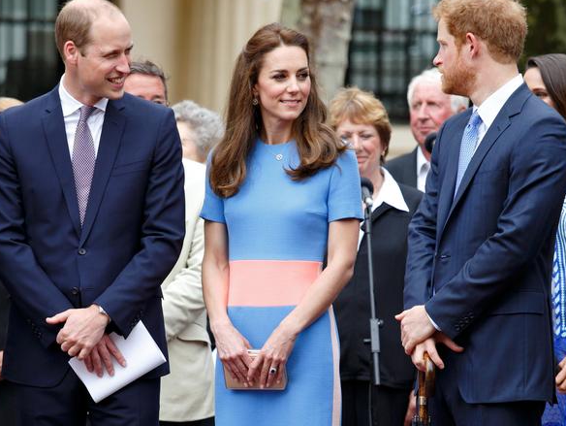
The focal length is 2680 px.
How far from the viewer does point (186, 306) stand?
43.9 ft

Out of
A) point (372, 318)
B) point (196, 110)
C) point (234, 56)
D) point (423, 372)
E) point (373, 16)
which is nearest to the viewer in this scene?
point (423, 372)

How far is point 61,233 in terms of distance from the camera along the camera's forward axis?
10860 mm

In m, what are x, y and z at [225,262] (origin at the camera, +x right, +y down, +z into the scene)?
(-0.25, 0.21, 11.58)

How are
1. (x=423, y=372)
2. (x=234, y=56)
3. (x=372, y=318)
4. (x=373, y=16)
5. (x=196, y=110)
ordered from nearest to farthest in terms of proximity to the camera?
(x=423, y=372)
(x=372, y=318)
(x=196, y=110)
(x=234, y=56)
(x=373, y=16)

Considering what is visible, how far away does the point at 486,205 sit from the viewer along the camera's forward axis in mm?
10296

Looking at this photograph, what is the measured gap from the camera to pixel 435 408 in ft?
34.8

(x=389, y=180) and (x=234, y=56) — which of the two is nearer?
(x=389, y=180)

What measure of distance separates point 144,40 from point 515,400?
18749 millimetres

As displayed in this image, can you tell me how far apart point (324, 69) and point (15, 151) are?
12.6 m

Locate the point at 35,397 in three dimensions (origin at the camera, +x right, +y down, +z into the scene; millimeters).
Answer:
(-1000, 744, 10837)

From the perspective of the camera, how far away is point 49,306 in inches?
421

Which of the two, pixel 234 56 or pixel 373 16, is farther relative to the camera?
pixel 373 16

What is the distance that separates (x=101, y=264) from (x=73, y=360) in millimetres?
404

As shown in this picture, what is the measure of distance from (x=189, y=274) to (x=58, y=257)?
9.07ft

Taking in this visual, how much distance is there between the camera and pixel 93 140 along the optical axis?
439 inches

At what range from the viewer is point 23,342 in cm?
1097

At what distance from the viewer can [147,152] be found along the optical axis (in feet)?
36.5

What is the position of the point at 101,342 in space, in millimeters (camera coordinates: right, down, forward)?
(-731, 519, 10797)

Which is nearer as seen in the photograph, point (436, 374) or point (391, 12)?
point (436, 374)

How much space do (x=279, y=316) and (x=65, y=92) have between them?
1.30m

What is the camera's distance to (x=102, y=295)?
10696mm

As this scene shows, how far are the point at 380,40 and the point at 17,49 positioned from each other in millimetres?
5516
